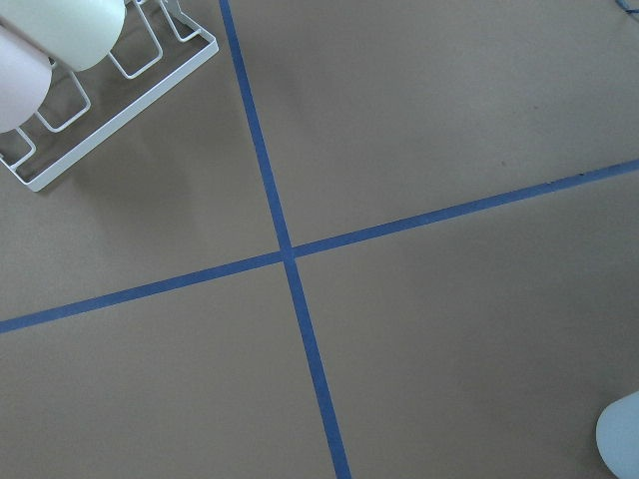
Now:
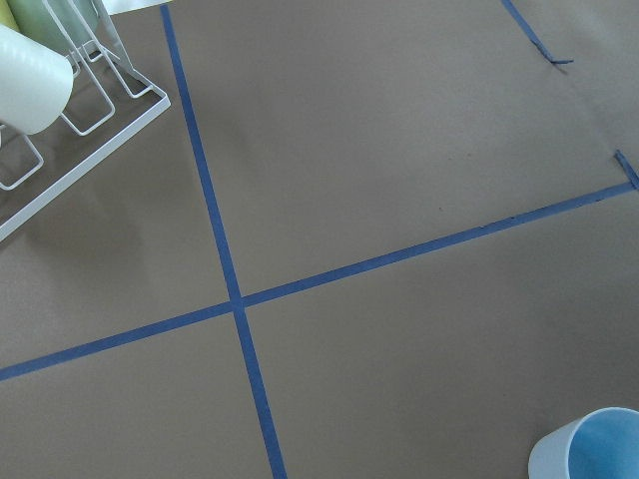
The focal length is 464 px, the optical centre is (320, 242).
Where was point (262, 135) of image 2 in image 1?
[313, 82]
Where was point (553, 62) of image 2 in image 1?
[629, 11]
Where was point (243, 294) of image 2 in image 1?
[293, 244]
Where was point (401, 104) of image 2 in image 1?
[463, 52]
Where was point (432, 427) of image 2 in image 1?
[492, 387]
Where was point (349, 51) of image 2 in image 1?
out of view
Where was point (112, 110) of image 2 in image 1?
[159, 53]
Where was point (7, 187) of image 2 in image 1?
[54, 129]
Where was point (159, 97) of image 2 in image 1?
[206, 41]
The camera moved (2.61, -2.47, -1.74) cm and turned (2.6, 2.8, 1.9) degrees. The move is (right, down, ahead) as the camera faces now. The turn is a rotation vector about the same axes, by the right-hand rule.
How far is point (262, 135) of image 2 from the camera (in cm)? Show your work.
Match in image 1: (313, 82)
Lens distortion: small
Without the rotation = (313, 82) rotated by (-2.6, -2.8, -1.9) degrees = (286, 106)
Disparity in y = 106 - 135 = -29 px
Pixels from centre = 106 - 242 = -136 px
Depth = (focal length * move down - pixels from centre * move ahead) / disparity = (464 * (-2.47) - (-136) * (-1.74)) / (-29) = (-1146.08 - 236.64) / (-29) = -1382.72 / (-29) = 47.7 cm
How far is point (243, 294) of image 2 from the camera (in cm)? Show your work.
Match in image 1: (293, 244)
Lens distortion: small
Without the rotation = (293, 244) rotated by (-2.6, -2.8, -1.9) degrees = (271, 266)
Disparity in x = 271 - 243 = 28 px
Pixels from centre = 271 - 320 = -49 px
Depth = (focal length * move right - pixels from centre * move ahead) / disparity = (464 * 2.61 - (-49) * (-1.74)) / 28 = (1211.04 - 85.26) / 28 = 1125.78 / 28 = 40.2 cm
